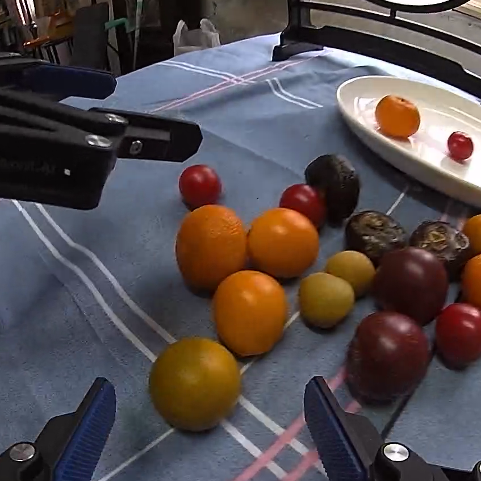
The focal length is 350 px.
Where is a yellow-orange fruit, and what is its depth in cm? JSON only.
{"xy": [195, 383], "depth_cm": 12.7}
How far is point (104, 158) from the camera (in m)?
0.088
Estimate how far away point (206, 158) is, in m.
0.277
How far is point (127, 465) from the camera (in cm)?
13.0
